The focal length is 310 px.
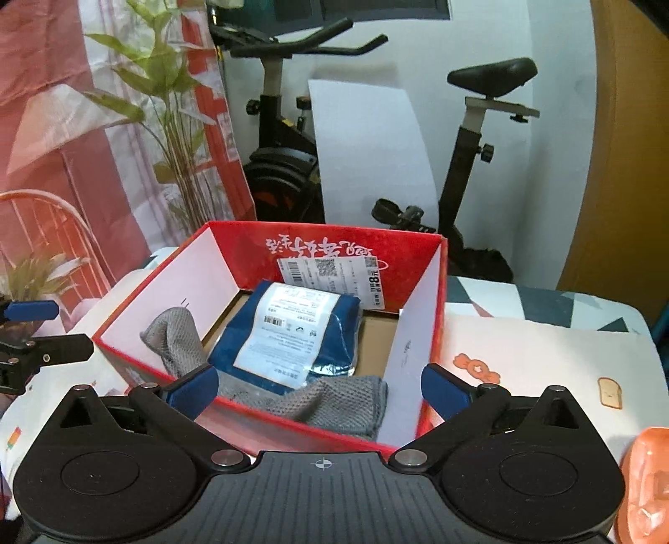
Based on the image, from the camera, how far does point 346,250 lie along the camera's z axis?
347mm

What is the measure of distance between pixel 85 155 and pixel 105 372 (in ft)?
1.306

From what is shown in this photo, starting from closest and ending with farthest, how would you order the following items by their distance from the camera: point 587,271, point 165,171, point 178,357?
point 178,357
point 587,271
point 165,171

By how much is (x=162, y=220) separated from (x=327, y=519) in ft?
2.415

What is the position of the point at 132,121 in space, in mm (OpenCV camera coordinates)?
(-392, -360, 499)

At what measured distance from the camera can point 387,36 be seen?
76.2 centimetres

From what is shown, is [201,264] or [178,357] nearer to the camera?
[178,357]

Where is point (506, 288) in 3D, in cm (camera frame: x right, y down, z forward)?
(28.4, -0.6, 41.4)

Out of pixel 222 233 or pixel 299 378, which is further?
pixel 222 233

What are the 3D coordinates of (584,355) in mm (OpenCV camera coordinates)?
(339, 80, 285)

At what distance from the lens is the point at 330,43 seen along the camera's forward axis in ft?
2.750

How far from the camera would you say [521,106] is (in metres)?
0.551

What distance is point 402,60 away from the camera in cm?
80.0

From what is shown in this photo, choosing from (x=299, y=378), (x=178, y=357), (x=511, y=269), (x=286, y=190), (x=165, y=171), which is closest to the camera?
(x=178, y=357)

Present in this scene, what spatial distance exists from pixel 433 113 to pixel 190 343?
101.6 centimetres

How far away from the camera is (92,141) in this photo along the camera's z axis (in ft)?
1.400

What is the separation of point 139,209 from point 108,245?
109 mm

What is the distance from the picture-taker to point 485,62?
2.278 feet

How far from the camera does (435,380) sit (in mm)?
115

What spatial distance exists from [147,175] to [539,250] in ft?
3.412

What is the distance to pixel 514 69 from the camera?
44.7cm

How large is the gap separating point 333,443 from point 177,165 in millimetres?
713

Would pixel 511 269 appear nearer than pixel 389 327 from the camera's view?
No
